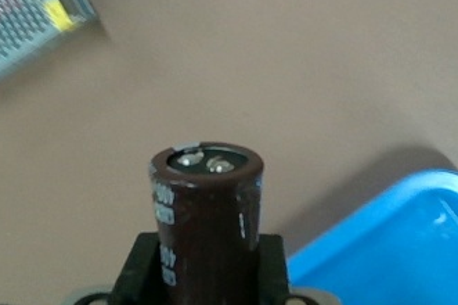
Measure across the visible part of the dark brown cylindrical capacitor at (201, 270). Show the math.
True size ≈ 2.6 cm
Edge pixels: (161, 270), (259, 270)
Apparent size = 259 - 161 = 98 px
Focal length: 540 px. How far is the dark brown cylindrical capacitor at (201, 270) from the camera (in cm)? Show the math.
Distance = focal length × true size / apparent size = 540 × 2.6 / 98 = 14.3 cm
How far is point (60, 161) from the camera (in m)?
0.404
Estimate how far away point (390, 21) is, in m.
0.366
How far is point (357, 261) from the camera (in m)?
0.386
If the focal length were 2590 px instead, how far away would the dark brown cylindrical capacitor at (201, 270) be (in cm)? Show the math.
Distance = focal length × true size / apparent size = 2590 × 2.6 / 98 = 68.7 cm
